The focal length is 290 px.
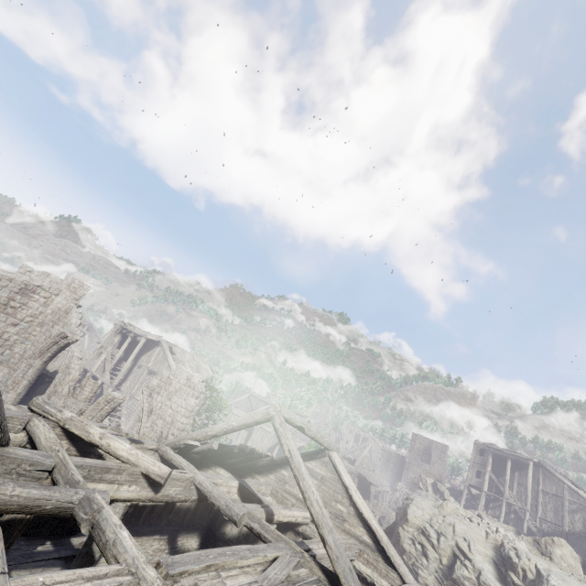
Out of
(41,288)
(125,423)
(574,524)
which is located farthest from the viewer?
(574,524)

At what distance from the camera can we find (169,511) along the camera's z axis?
12344 mm

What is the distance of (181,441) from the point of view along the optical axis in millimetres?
10906

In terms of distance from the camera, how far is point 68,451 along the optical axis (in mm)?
9055

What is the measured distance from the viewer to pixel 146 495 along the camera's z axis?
8586 millimetres

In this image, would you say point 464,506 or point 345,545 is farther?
point 464,506

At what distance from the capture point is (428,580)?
16234mm

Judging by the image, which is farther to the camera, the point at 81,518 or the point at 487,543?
the point at 487,543

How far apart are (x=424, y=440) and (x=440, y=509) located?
3946 centimetres

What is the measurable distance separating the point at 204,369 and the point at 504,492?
39486 mm

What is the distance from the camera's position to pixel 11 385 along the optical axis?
18.2 m

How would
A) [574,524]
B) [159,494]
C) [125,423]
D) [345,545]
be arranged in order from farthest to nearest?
[574,524] → [125,423] → [345,545] → [159,494]

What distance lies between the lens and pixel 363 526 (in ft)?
36.6

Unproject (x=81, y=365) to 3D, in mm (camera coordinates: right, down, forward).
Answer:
(-12977, 4476, 18016)

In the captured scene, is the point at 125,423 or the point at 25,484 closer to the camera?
the point at 25,484

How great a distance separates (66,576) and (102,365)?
109 feet

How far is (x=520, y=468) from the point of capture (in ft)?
123

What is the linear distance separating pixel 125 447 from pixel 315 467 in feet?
26.8

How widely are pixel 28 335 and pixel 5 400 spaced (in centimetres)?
419

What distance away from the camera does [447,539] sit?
55.7 feet

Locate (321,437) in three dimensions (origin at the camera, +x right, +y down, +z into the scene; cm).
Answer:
(122, 611, 1241)

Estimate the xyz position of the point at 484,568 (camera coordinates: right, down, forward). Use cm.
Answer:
(1000, 1434, 1527)

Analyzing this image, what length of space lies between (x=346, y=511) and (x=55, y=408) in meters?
11.0
